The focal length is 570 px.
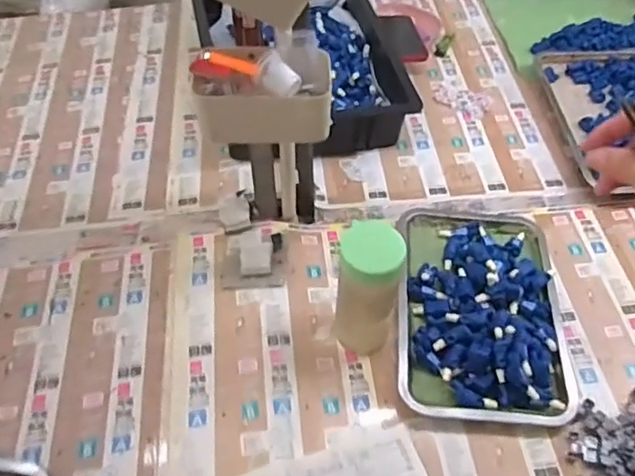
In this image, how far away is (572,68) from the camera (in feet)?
3.330

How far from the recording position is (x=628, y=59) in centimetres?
100.7

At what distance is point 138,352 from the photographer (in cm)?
70.0

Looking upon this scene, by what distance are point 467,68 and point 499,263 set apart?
0.473m

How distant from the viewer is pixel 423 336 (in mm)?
701

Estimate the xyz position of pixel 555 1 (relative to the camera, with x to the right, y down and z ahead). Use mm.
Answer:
(513, -509, 1206)

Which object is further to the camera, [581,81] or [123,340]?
[581,81]

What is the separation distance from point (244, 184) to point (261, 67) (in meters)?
0.320

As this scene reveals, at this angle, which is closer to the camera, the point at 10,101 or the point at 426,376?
the point at 426,376

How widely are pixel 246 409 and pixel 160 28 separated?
0.773 m

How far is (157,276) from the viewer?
30.17 inches

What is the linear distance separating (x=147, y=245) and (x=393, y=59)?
1.566ft

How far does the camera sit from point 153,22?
43.84 inches

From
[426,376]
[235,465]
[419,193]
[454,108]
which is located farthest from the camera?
[454,108]

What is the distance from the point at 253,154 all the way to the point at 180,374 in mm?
286

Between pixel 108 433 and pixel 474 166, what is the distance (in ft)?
2.084

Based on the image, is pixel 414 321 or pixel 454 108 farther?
pixel 454 108

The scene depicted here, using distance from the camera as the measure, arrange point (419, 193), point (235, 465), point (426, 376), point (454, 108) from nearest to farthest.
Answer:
1. point (235, 465)
2. point (426, 376)
3. point (419, 193)
4. point (454, 108)

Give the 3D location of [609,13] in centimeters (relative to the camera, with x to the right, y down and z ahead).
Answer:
(61.3, -47.2, 116.7)

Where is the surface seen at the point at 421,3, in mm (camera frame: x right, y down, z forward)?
(219, -493, 1189)

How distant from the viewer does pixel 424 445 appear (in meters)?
0.636

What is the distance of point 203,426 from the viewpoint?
0.636m

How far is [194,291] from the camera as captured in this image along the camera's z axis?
749mm
